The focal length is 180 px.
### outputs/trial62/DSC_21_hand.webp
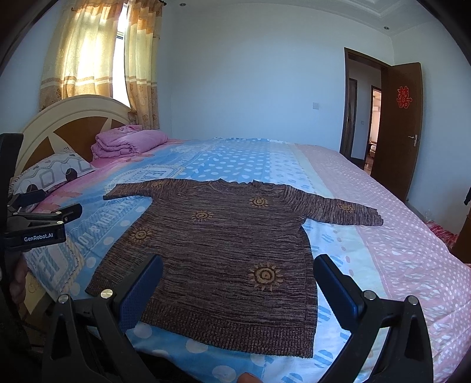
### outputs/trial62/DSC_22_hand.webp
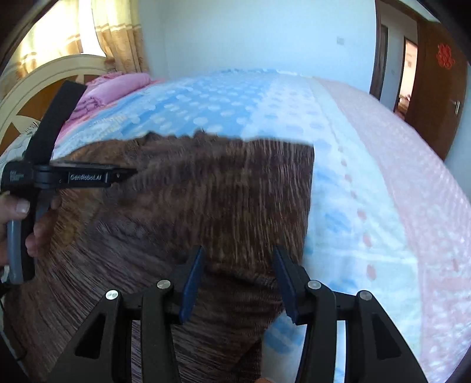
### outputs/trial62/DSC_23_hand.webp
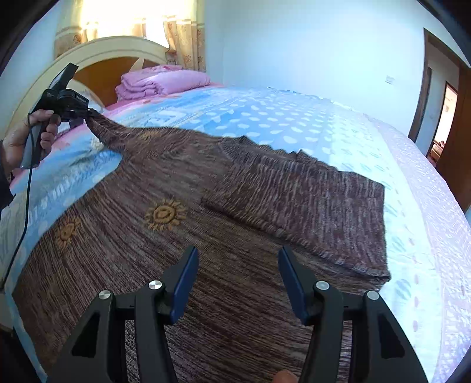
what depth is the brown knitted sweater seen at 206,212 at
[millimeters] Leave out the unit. 203
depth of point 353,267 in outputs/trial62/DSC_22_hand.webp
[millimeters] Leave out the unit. 120
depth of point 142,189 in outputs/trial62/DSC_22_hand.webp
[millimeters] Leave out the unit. 186
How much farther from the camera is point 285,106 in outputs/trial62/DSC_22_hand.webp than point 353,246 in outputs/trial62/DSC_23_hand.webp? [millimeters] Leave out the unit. 205
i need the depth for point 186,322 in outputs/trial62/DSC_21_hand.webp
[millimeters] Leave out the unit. 206
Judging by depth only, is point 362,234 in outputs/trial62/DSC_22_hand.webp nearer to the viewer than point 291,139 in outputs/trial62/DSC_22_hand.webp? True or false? true
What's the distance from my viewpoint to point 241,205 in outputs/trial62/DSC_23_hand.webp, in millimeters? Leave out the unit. 208
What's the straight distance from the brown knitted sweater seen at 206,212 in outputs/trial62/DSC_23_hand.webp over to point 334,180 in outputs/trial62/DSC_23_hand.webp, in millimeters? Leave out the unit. 184
